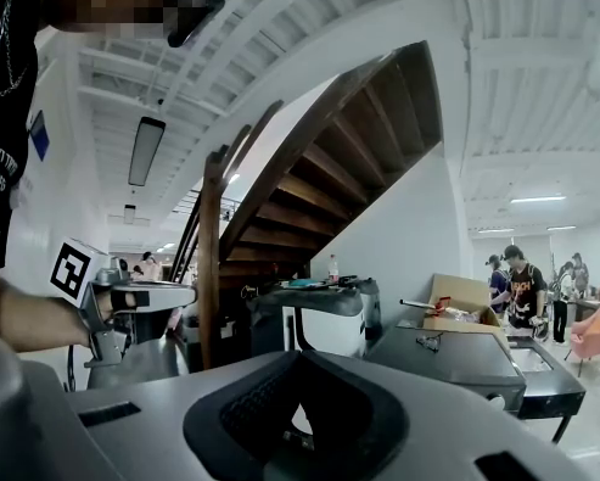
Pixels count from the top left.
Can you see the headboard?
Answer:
no
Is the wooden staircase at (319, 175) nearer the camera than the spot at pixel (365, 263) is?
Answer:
yes
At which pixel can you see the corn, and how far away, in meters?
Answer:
not found
